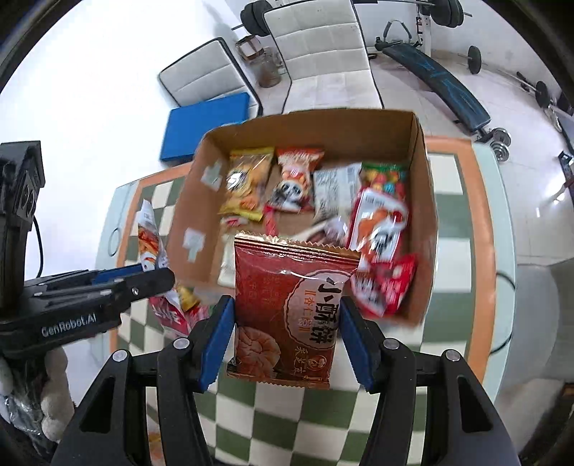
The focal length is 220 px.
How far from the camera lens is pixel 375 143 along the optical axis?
27.3cm

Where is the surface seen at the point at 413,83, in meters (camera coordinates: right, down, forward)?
(0.927, -1.168, 1.079)

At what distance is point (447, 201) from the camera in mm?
264

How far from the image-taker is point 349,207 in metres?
0.29

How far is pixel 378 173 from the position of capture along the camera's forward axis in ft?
0.92

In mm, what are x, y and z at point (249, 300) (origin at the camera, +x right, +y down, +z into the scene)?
(-18, 28, 105)

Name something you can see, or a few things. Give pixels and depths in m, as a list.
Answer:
- box [429, 229]: 0.186 m
- dark red biscuit packet [291, 308]: 0.103 m

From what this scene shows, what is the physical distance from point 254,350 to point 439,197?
0.32 m

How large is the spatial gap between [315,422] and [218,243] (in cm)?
34.1

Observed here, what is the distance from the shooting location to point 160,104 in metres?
0.79

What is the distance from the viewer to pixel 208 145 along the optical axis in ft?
1.09

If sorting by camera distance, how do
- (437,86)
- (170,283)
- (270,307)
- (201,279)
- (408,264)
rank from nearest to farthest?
(270,307), (170,283), (408,264), (201,279), (437,86)

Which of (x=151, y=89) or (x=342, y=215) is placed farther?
(x=151, y=89)

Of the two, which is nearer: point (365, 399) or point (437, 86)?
point (365, 399)

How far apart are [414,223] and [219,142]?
1.083 feet

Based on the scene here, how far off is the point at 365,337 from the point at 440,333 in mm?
253

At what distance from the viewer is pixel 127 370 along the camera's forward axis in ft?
0.17

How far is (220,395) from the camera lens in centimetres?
31.3
